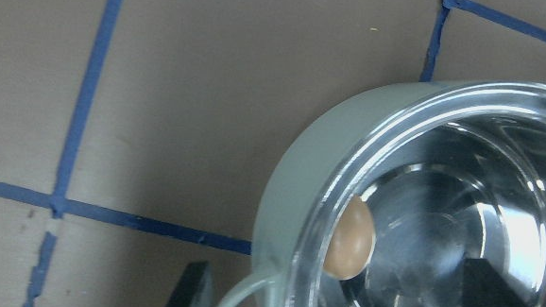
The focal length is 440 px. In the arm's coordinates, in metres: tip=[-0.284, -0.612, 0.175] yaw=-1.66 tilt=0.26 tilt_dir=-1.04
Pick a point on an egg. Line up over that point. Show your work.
Egg: pixel (352, 238)
Going straight down, the gripper lands at: (305, 241)
Offset right in the picture ≈ 0.039 m
Offset up in the picture ≈ -0.014 m
Picture right, in the arm's axes = (cos(yaw), sin(yaw)) = (cos(-1.66), sin(-1.66)) = (-0.089, -0.996)
Picture up, in the arm's axes = (-sin(yaw), cos(yaw)) = (0.996, -0.089)
Move = offset right × picture right + offset up × picture up = 0.039 × (-0.089, -0.996) + (-0.014) × (0.996, -0.089) = (-0.017, -0.038) m
Goal = tip + move = (-0.284, -0.612) + (-0.017, -0.038) = (-0.301, -0.650) m
Length of the move = √((-0.017)² + (-0.038)²) = 0.042 m
Lined up before the move (within 0.02 m)? 0.042 ≥ 0.02, so no
